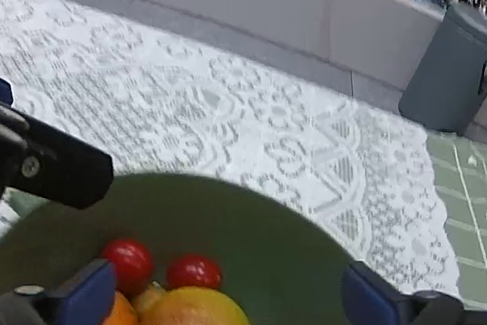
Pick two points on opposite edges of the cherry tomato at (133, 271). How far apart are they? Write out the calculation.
True size ≈ 3.0 cm
Edges: (118, 238), (142, 290)
Apparent size = sqrt((142 - 118)^2 + (290 - 238)^2) = 57 px
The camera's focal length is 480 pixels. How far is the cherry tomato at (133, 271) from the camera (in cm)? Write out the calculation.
Distance = focal length * true size / apparent size = 480 * 3.0 / 57 = 25.3 cm
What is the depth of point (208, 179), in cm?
25.7
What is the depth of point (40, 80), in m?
0.42
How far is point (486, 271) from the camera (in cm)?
38.8
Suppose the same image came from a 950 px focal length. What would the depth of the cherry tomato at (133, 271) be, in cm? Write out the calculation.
Distance = focal length * true size / apparent size = 950 * 3.0 / 57 = 50.0 cm
